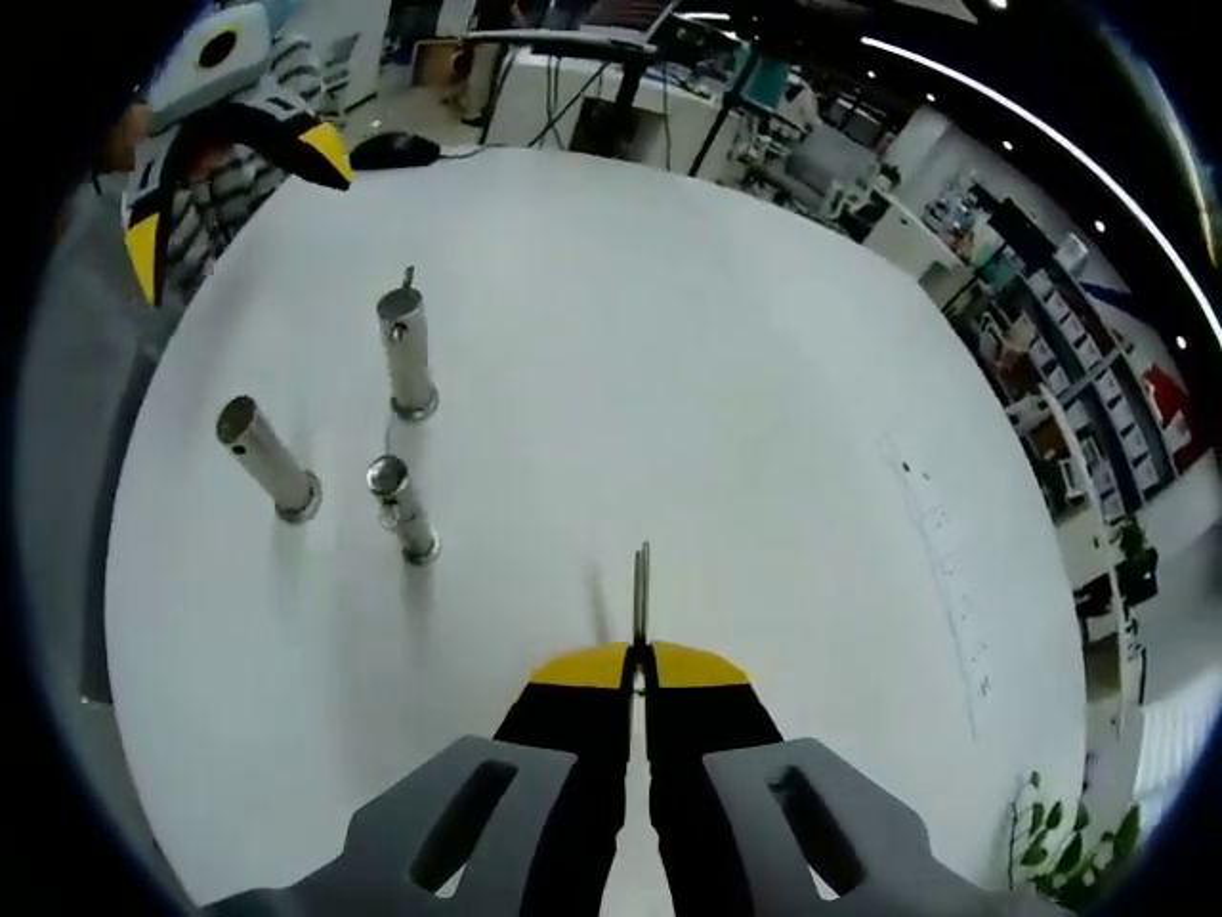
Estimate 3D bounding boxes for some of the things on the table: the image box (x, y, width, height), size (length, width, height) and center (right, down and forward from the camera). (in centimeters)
silver metal cylinder: [367, 455, 74, 110], [1.6, 1.5, 6.5], [-7.2, 2.3, 12.8] cm
silver metal cylinder: [376, 267, 63, 155], [2.8, 2.1, 6.5], [-9.0, -4.3, 16.0] cm

